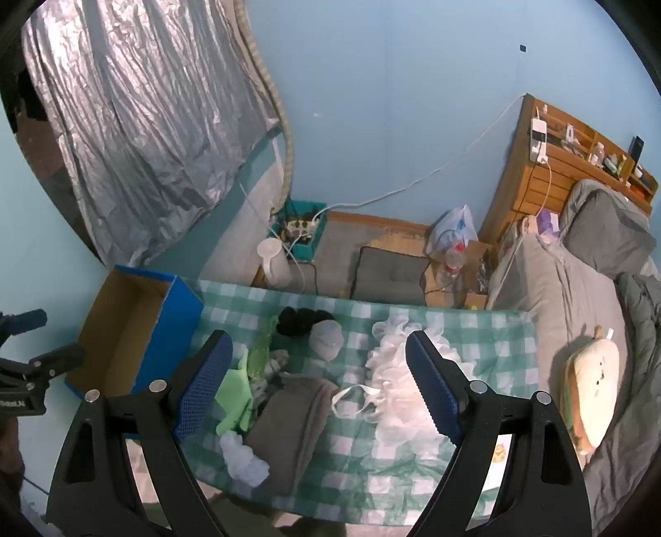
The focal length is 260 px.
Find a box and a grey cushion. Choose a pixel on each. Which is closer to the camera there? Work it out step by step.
Box: pixel (141, 323), depth: about 47.2 cm
Grey cushion: pixel (386, 276), depth: about 101.1 cm
Compare the depths: 47.2 < 101.1
Closer: box
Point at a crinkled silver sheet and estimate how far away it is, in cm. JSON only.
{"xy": [157, 110], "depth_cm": 47.5}
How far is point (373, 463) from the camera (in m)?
0.291
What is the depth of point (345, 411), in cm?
34.8
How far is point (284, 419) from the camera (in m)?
0.308
